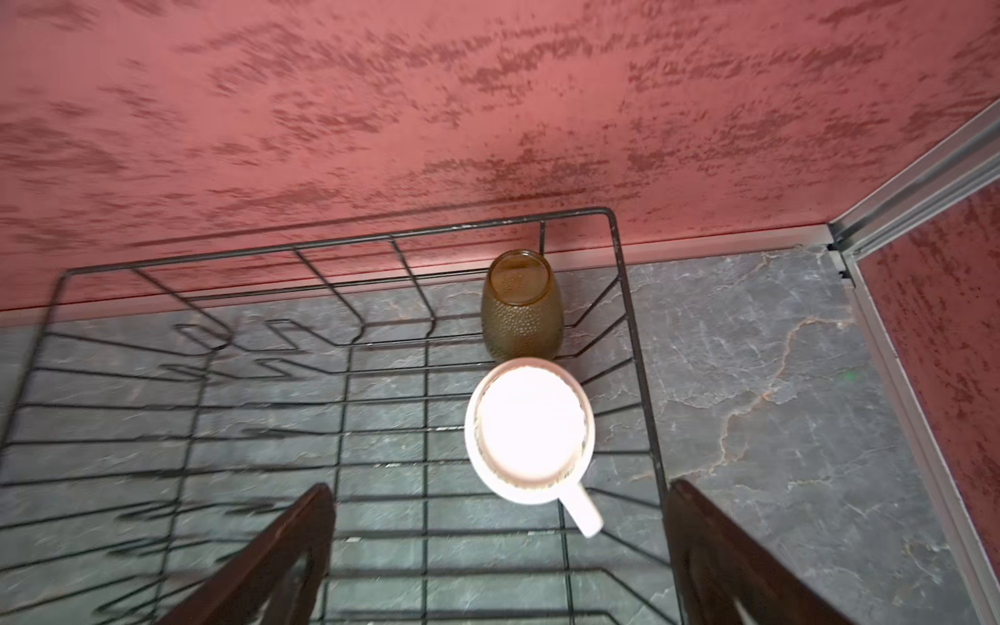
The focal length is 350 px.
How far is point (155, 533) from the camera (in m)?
0.326
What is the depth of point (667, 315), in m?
0.340
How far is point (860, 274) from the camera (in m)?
0.363
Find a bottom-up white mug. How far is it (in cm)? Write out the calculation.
Position in the image: (529, 415)
Opposite edges: (468, 455), (593, 444)
Span in the image = √((593 - 468)² + (455 - 444)²) = 125 px
Actual span ≈ 7.8 cm
Distance from the camera = focal length · actual span / span in the image = 350 · 7.8 / 125 = 21.8 cm
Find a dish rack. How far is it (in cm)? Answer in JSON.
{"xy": [189, 411], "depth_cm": 36.3}
